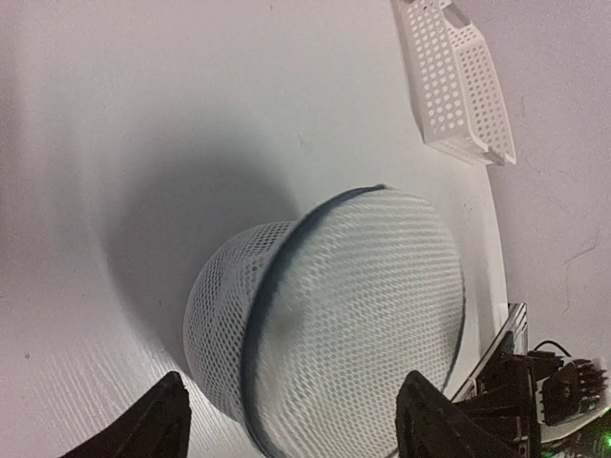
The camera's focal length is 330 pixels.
Quick one: lateral offset from the jaws to the white slotted plastic basket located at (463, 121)? I'd say 9.0 in right.
How much does the wrist need to advance for the fingertips to be even with the white slotted plastic basket? Close to 13.9 in.
